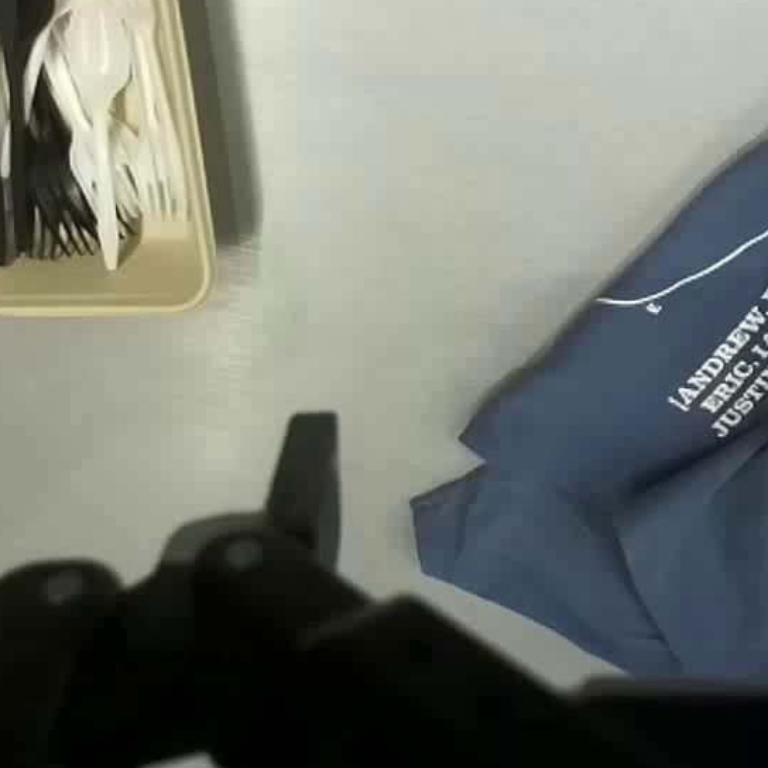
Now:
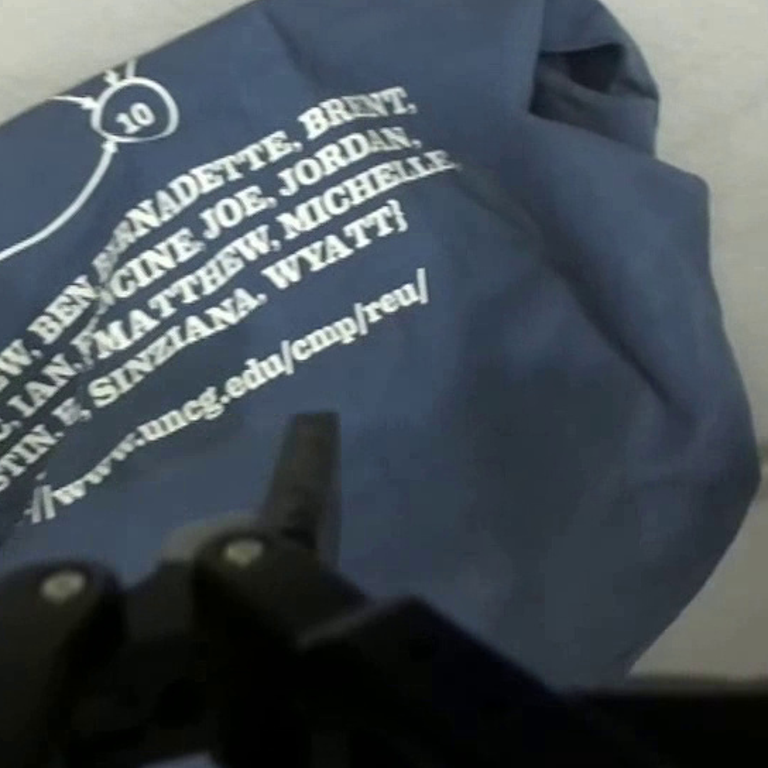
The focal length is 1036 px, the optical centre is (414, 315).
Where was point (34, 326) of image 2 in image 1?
[765, 295]
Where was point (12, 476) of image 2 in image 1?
[755, 400]
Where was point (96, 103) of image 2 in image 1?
out of view
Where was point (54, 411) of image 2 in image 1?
out of view
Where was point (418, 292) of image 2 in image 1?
out of view
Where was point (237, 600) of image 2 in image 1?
on the gripper
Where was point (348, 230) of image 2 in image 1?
out of view
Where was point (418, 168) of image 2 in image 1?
out of view
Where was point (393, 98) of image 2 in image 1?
out of view
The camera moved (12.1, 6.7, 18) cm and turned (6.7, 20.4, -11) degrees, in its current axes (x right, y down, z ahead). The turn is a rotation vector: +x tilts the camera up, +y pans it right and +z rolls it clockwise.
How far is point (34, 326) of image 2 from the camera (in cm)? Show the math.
In image 1: (765, 295)
Lens distortion: small
With the camera's turn undone = (765, 295) rotated by (-6.7, -20.4, 11) degrees = (372, 445)
Parallax in x = 372 - 34 = 338 px
Pixels from centre = 372 - 414 = -42 px
Depth = (focal length * move right - pixels from centre * move ahead) / parallax = (1036 * 12.1 - (-42) * 18) / 338 = (12535.6 - (-756)) / 338 = 13291.6 / 338 = 39.3 cm
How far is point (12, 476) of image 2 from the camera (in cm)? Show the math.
In image 1: (755, 400)
Lens distortion: small
With the camera's turn undone = (755, 400) rotated by (-6.7, -20.4, 11) degrees = (346, 545)
Parallax in x = 346 - 12 = 334 px
Pixels from centre = 346 - 414 = -68 px
Depth = (focal length * move right - pixels from centre * move ahead) / parallax = (1036 * 12.1 - (-68) * 18) / 334 = (12535.6 - (-1224)) / 334 = 13759.6 / 334 = 41.2 cm
